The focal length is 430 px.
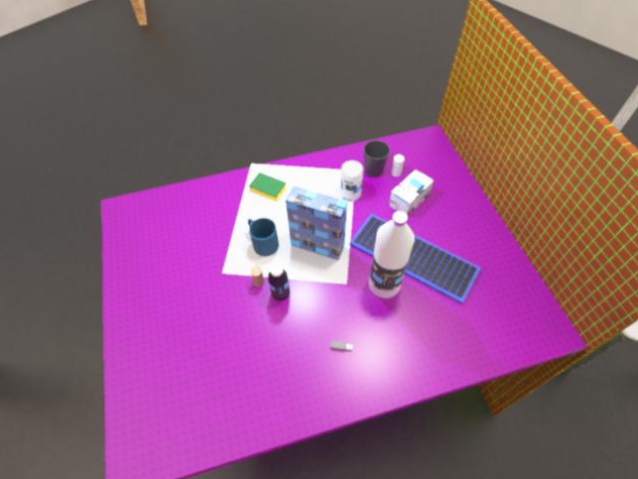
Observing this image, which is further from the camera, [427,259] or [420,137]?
[420,137]

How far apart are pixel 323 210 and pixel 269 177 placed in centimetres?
37.7

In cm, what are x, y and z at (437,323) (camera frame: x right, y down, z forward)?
(31.6, 22.2, 114.3)

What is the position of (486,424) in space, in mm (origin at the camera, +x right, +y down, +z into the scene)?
(664, 731, 1706)

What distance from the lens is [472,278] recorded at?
120.0 cm

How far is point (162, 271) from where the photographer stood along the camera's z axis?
4.080 feet

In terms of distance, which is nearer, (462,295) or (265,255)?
(462,295)

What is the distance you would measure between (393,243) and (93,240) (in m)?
1.832

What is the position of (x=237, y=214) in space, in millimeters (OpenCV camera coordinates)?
(-257, -80, 1357)

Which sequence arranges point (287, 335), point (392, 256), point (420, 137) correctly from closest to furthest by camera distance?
point (392, 256) < point (287, 335) < point (420, 137)

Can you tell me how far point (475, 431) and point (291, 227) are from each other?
115.5 centimetres

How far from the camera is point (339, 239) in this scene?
116.4 cm

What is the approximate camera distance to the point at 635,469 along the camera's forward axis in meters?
1.610

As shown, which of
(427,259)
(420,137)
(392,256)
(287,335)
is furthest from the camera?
(420,137)

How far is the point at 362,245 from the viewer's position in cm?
126.4

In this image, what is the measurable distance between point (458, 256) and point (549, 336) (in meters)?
0.308

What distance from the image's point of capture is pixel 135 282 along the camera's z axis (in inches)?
48.20

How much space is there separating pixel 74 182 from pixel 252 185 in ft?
5.285

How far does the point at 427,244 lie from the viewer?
126.6 cm

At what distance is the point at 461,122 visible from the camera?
55.92 inches

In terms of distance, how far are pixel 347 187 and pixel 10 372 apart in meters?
1.679

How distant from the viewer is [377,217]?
132.5 cm
